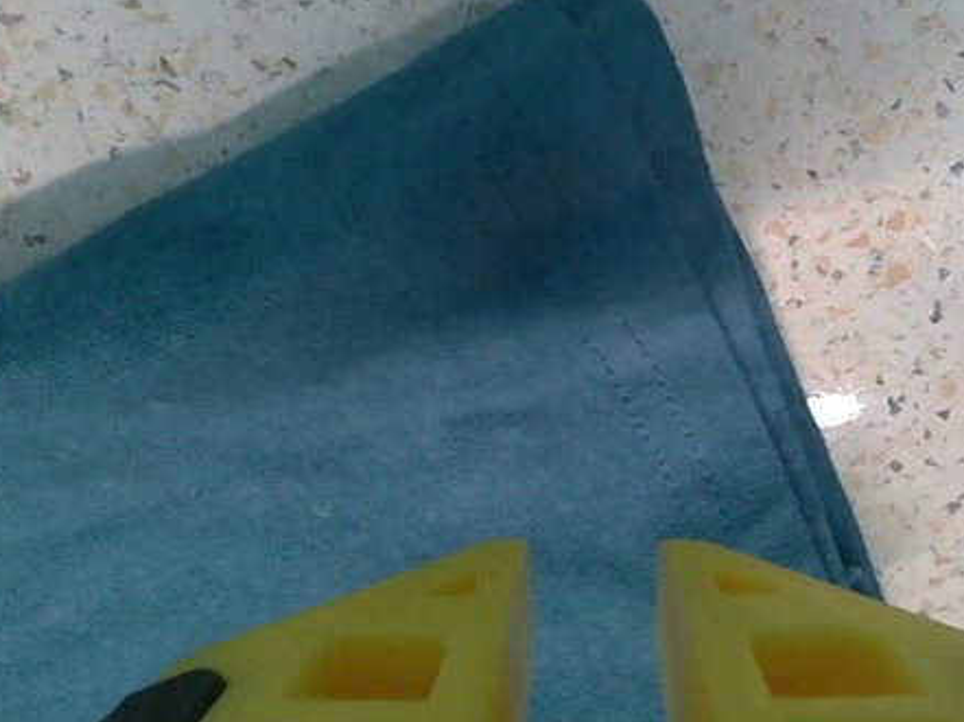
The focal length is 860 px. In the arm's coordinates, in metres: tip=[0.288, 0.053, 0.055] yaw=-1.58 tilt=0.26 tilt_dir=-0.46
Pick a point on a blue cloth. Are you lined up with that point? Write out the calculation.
Blue cloth: pixel (460, 316)
Spot straight below the gripper: (563, 428)
Gap right in the picture ≈ -0.015 m
Gap up in the picture ≈ 0.020 m
Picture right, in the arm's axes = (cos(yaw), sin(yaw)) = (cos(-1.58), sin(-1.58)) = (-0.009, -1.000)
Picture up, in the arm's axes = (-sin(yaw), cos(yaw)) = (1.000, -0.009)
Move = gap right × picture right + gap up × picture up = -0.015 × (-0.009, -1.000) + 0.020 × (1.000, -0.009) = (0.020, 0.015) m
New position = tip + move = (0.288, 0.053) + (0.020, 0.015) = (0.308, 0.068) m
Length of the move = √(0.020² + 0.015²) = 0.025 m
Lined up (within 0.02 m)? 0.025 ≥ 0.02, so no
